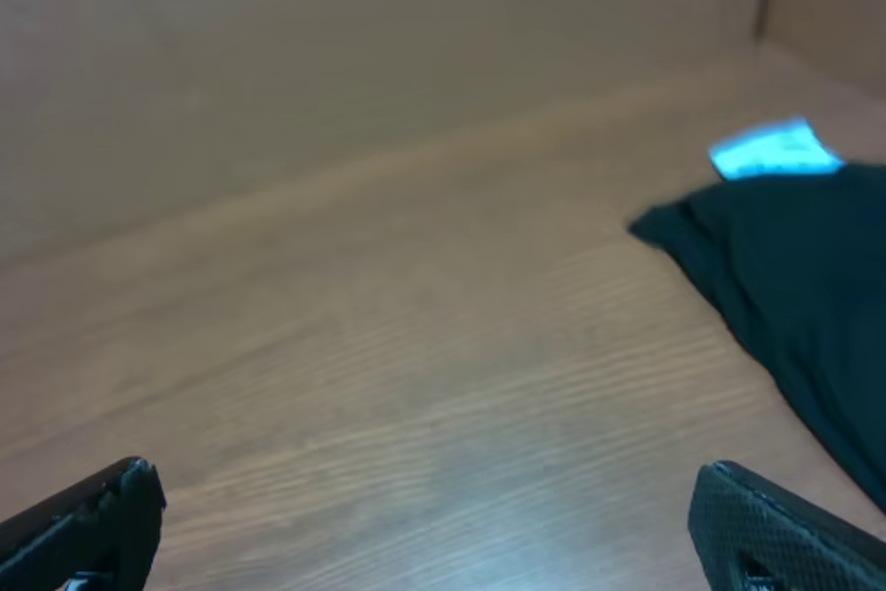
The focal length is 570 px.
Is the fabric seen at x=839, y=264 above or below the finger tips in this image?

Above

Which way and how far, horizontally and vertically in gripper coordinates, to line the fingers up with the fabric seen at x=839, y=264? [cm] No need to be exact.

Right 29 cm, then down 8 cm

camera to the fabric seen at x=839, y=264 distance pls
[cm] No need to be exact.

40 cm

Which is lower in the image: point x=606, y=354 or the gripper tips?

The gripper tips

